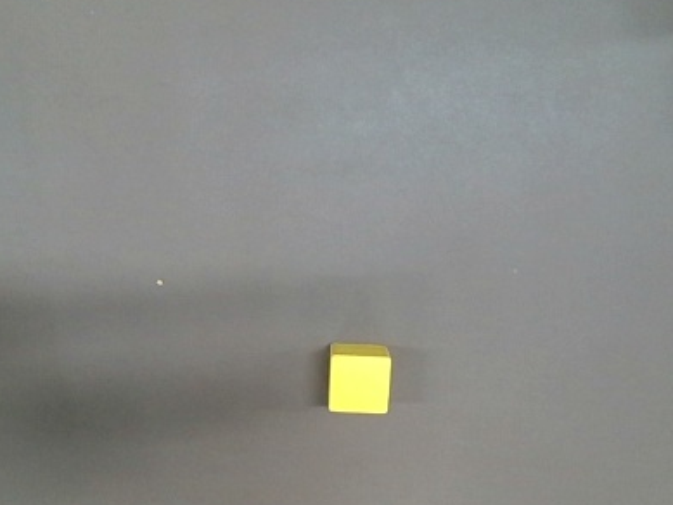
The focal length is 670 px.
Measured from the camera, the yellow block at (360, 377) is 54 cm away.
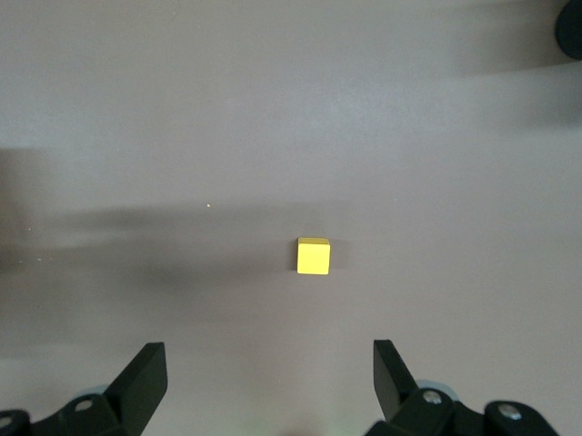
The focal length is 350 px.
Measured from the camera, the spot at (544, 84) is 54 cm away.
